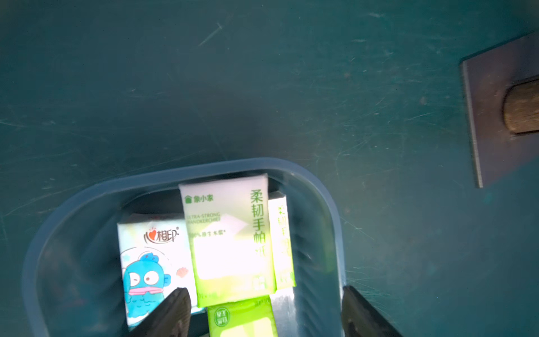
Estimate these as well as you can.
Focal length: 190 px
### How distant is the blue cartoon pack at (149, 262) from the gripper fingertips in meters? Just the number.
0.091

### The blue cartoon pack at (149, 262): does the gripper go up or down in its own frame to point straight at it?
down

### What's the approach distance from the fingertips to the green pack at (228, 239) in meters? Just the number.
0.025

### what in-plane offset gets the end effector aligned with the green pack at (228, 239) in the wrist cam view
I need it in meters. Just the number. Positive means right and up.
(-0.023, +0.007)

